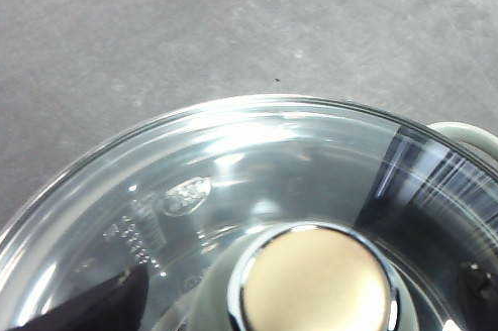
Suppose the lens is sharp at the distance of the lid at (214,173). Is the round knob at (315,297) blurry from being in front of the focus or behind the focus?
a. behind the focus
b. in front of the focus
b
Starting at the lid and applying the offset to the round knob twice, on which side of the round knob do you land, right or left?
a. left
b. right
b
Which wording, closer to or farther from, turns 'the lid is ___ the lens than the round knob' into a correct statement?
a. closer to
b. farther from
b
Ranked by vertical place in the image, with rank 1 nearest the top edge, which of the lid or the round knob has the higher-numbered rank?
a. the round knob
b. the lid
a
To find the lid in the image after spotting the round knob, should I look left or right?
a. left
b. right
a
